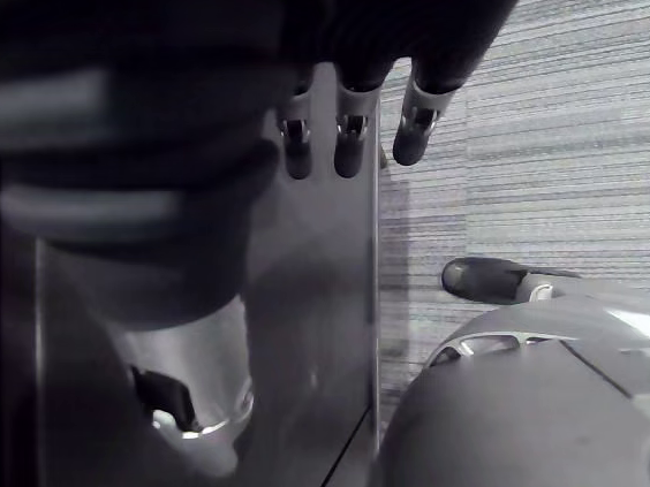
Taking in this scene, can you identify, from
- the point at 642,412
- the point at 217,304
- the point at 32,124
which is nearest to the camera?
the point at 32,124

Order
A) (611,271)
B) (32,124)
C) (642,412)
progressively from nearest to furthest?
(32,124)
(642,412)
(611,271)

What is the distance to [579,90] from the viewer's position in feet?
1.85

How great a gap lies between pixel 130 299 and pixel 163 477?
3.48 inches

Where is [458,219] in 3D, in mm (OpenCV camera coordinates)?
(220, -40, 598)

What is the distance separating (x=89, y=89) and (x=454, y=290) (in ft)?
1.89

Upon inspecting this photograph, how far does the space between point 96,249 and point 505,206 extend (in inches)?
24.26

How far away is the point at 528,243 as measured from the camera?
556mm

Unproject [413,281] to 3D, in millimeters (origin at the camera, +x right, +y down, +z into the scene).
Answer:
(152, 66, 612)

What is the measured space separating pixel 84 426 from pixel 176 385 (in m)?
0.04

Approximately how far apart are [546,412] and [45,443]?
13.5 cm

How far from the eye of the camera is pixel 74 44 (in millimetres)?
39

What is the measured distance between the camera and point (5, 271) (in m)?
0.07

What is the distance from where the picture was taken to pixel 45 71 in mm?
40

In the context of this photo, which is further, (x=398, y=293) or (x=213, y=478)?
(x=398, y=293)

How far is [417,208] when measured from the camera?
2.053 ft

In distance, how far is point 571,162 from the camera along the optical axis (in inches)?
21.81

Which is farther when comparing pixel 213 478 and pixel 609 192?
pixel 609 192

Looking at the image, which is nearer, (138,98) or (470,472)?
(138,98)

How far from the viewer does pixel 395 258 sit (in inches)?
24.78

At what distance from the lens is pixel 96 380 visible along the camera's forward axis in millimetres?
87

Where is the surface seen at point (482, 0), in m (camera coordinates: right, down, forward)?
(0.029, -0.045, 0.068)

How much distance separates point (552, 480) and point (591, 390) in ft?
0.16
